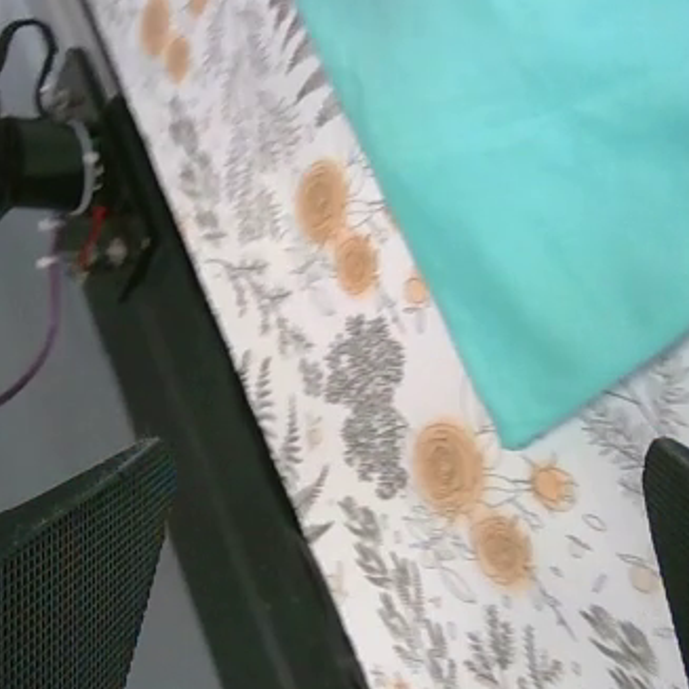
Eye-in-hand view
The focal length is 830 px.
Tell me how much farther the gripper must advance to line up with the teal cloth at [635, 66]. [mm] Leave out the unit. 169
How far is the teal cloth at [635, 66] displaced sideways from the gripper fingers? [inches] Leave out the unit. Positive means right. 2.9
